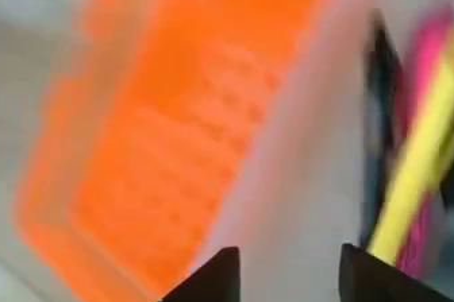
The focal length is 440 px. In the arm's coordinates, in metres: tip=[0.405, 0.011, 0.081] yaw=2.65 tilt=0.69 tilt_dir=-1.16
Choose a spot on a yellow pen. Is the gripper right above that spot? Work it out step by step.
Yellow pen: at (407, 200)
Spot straight below the gripper: (382, 241)
Error right in the image ≈ 0.017 m
Error up in the image ≈ 0.016 m
Image right, in the arm's axes = (cos(yaw), sin(yaw)) = (cos(2.65), sin(2.65)) = (-0.882, 0.472)
Image up, in the arm's axes = (-sin(yaw), cos(yaw)) = (-0.472, -0.882)
Move = error right · image right + error up · image up = 0.017 · (-0.882, 0.472) + 0.016 · (-0.472, -0.882) = (-0.023, -0.006) m
New position = tip + move = (0.405, 0.011) + (-0.023, -0.006) = (0.382, 0.005) m
Length of the move = √((-0.023)² + (-0.006)²) = 0.024 m
Lined up (within 0.02 m)? 0.024 ≥ 0.02, so no
